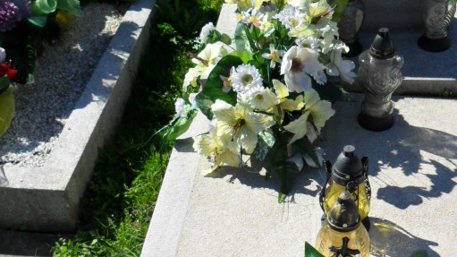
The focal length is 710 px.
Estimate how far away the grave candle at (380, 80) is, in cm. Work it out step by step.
Opposite edges: (384, 27), (375, 132)
Physical size: about 30.5 cm
Size in the image = sqrt((384 - 375)^2 + (132 - 27)^2) = 105 px
Depth = focal length * physical size / size in the image = 710 * 30.5 / 105 = 206.2 cm
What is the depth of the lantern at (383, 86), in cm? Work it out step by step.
Opposite edges: (383, 28), (374, 131)
Physical size: about 30.2 cm
Size in the image = sqrt((383 - 374)^2 + (131 - 28)^2) = 103 px
Depth = focal length * physical size / size in the image = 710 * 30.2 / 103 = 208.2 cm
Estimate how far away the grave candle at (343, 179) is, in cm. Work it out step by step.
Opposite edges: (346, 145), (367, 227)
Physical size: about 20.8 cm
Size in the image = sqrt((367 - 346)^2 + (227 - 145)^2) = 85 px
Depth = focal length * physical size / size in the image = 710 * 20.8 / 85 = 173.7 cm
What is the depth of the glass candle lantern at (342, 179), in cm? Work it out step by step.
Opposite edges: (346, 145), (367, 226)
Physical size: about 20.7 cm
Size in the image = sqrt((367 - 346)^2 + (226 - 145)^2) = 84 px
Depth = focal length * physical size / size in the image = 710 * 20.7 / 84 = 175.0 cm
